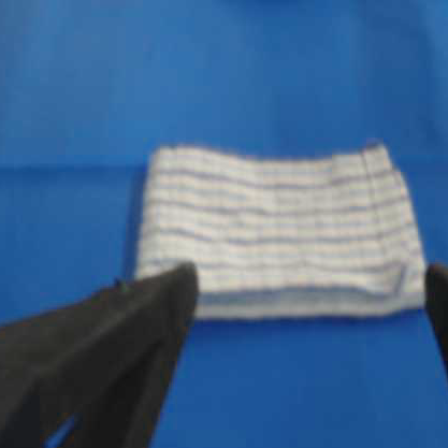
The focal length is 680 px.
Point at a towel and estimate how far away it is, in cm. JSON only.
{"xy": [280, 233], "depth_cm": 47.7}
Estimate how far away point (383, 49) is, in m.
0.643
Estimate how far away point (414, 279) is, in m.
0.448
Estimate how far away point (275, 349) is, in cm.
42.3
